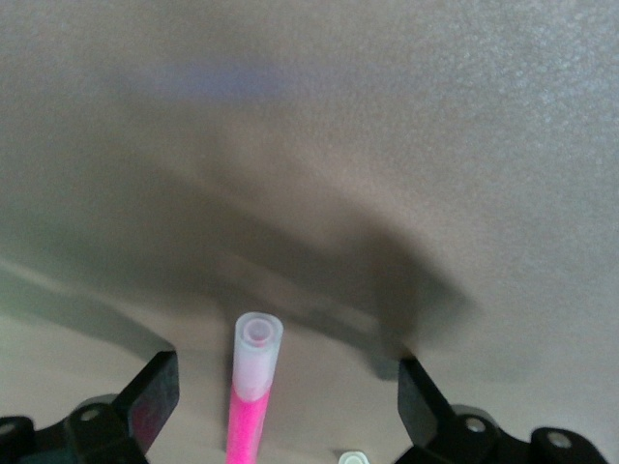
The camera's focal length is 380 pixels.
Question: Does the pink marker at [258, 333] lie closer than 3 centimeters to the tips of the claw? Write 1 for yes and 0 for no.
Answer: 0

